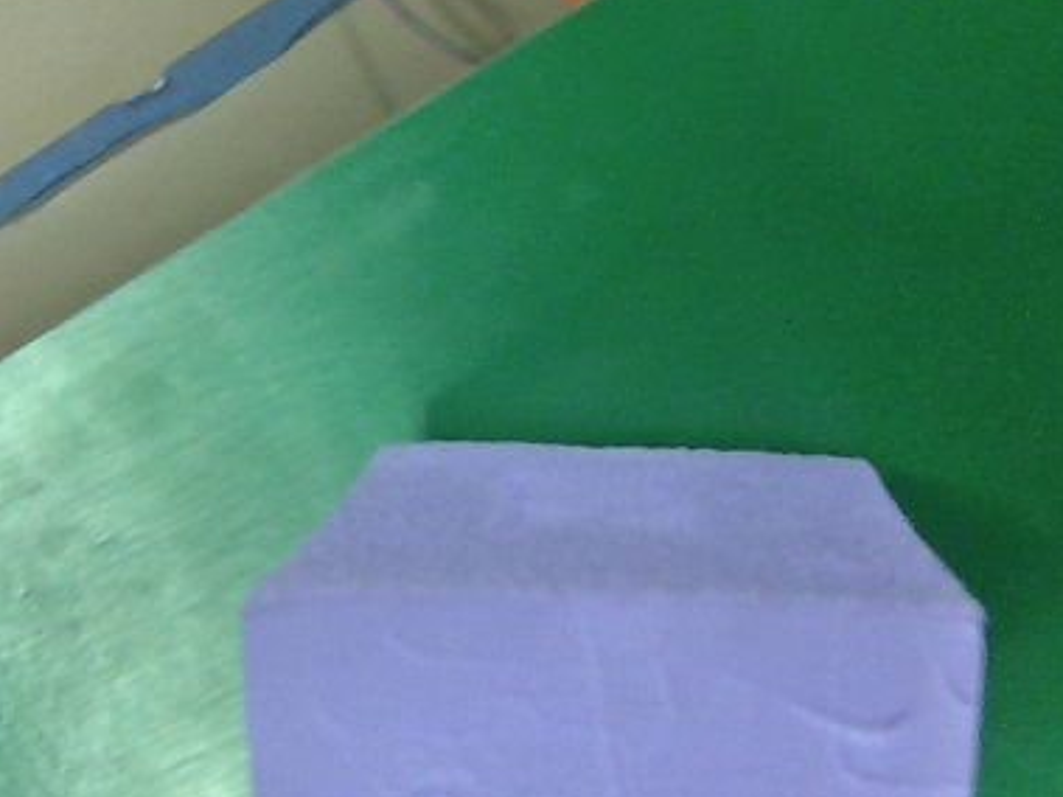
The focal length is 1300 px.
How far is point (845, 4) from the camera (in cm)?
15.5
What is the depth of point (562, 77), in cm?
16.2
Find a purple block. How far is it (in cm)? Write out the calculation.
Location: (612, 722)
Edges: (251, 740), (974, 740)
Span in pixels = 974 − 251 = 723 px
Physical span ≈ 6.4 cm
Distance from the camera = focal length × physical span ÷ span in pixels = 1300 × 6.4 ÷ 723 = 11.5 cm
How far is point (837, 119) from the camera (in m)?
0.157
